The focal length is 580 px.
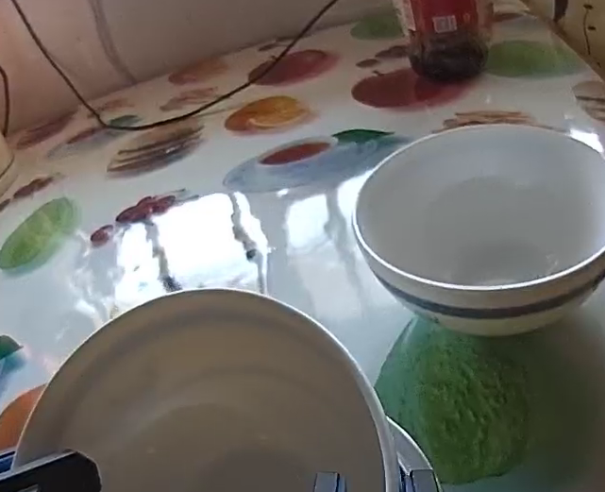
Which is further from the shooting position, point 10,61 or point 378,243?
point 10,61

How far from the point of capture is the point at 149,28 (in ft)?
2.20

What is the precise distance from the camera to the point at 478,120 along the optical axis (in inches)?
15.33

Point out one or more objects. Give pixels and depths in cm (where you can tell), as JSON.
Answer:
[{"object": "plain white bowl", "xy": [216, 433], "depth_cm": 15.7}, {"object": "blue band", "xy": [493, 304]}]

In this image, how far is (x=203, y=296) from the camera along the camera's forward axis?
153 mm

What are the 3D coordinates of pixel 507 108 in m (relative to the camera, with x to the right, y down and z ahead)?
(0.145, -0.104, 0.394)

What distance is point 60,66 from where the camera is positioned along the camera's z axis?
0.69m

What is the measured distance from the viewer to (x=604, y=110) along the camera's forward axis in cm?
35.9

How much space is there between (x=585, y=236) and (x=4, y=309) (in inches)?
14.89

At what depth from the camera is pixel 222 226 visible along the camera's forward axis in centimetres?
37.1

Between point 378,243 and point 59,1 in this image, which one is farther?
point 59,1

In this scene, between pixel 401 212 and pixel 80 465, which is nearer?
pixel 80 465

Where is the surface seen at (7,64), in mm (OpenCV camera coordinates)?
(-401, -256, 687)

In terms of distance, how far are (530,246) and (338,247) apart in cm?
10.9

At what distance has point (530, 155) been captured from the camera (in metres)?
0.24

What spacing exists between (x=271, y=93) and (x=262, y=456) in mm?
432

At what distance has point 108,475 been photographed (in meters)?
0.16

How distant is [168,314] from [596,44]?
0.53 m
